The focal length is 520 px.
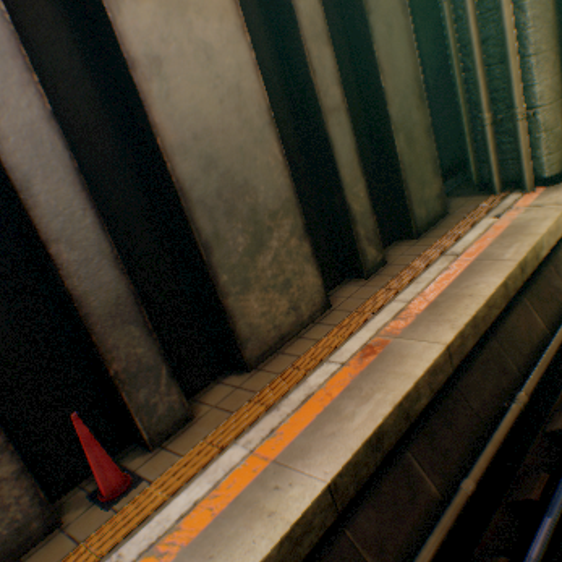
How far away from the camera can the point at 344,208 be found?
697 centimetres

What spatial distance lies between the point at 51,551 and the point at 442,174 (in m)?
9.03

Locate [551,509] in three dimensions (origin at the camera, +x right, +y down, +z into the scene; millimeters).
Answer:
(2201, 1858, 3981)

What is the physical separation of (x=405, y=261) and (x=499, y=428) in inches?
116

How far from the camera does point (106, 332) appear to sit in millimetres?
4696

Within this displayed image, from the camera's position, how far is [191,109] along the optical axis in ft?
17.2

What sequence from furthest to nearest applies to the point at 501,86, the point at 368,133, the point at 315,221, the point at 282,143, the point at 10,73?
the point at 501,86, the point at 368,133, the point at 315,221, the point at 282,143, the point at 10,73

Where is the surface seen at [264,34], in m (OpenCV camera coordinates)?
(-0.17, -2.93, 6.31)

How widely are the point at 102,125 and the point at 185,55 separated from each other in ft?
3.44

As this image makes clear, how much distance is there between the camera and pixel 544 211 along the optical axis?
7.57 metres

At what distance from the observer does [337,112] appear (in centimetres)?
672

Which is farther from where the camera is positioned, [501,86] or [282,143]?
[501,86]

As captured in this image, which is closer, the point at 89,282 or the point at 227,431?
the point at 89,282

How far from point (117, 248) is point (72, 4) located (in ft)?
7.14

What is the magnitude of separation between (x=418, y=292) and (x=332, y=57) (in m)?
3.16

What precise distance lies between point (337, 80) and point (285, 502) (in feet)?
16.9

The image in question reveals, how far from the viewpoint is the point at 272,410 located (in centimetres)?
502

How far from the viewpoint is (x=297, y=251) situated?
20.7 feet

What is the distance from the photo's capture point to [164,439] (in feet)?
16.8

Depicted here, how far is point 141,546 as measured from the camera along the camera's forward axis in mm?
3931

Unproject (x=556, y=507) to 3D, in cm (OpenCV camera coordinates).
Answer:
(224, 185, 398)

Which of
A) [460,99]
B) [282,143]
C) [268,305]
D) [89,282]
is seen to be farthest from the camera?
[460,99]

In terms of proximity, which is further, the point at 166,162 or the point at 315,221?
the point at 315,221
